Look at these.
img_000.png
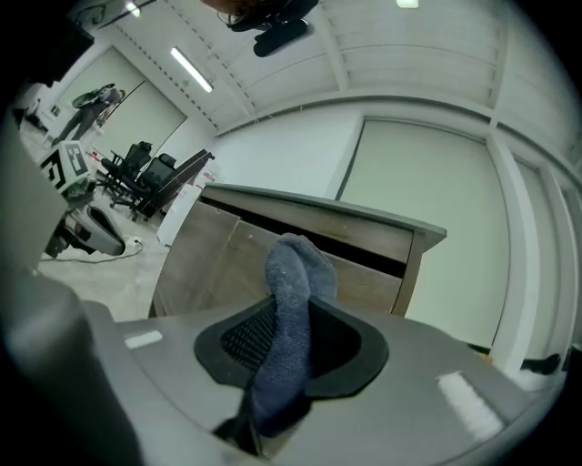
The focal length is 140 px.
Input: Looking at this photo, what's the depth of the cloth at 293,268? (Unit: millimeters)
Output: 106
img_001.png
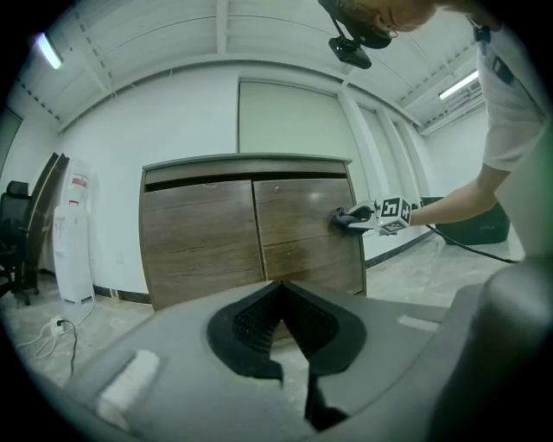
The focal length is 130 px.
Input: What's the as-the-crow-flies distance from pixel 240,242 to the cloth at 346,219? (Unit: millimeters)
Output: 335
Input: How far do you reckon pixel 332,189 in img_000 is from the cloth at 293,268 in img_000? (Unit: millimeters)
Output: 1015
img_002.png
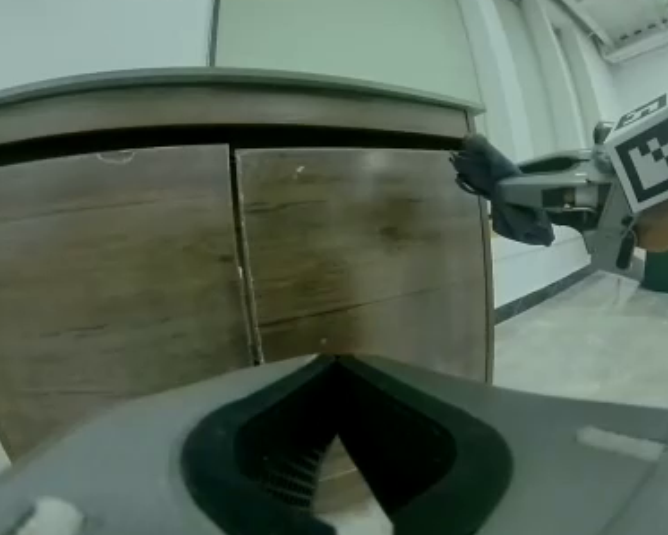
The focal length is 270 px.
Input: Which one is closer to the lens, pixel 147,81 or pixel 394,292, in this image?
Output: pixel 147,81
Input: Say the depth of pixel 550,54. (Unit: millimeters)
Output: 1386
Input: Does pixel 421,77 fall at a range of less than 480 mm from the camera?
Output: no
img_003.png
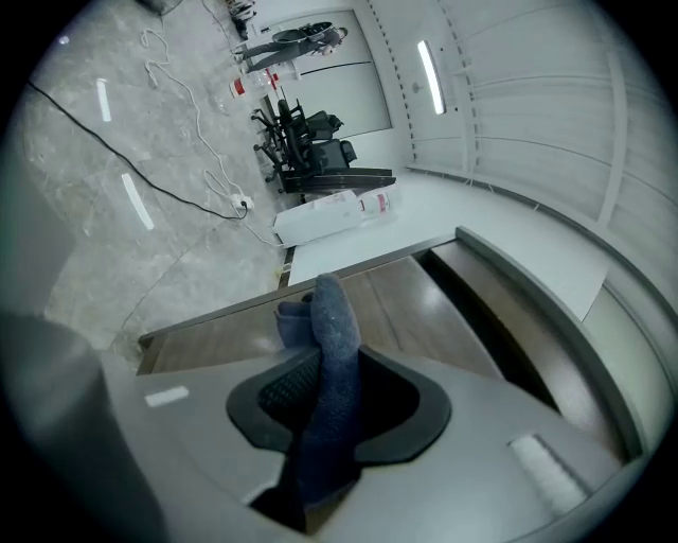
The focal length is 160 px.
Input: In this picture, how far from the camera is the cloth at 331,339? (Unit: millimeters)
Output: 93
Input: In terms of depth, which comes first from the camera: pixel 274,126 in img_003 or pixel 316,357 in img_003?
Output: pixel 316,357 in img_003
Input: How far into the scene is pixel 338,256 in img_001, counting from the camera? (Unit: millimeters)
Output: 408
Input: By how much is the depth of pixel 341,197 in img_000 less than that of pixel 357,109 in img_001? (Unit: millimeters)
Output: 277
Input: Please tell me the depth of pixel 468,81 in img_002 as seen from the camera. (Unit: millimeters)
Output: 1222
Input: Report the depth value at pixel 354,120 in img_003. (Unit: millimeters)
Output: 2663
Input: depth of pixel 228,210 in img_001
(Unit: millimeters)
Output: 358
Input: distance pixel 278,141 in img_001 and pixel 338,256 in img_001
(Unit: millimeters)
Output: 1219
